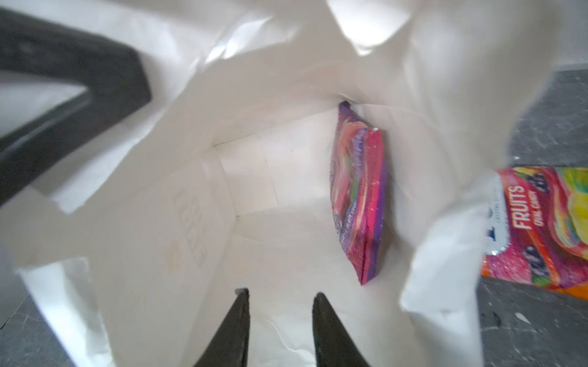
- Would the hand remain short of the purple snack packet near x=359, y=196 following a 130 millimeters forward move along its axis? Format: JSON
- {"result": false}
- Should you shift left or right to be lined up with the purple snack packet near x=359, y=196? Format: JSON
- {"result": "right"}
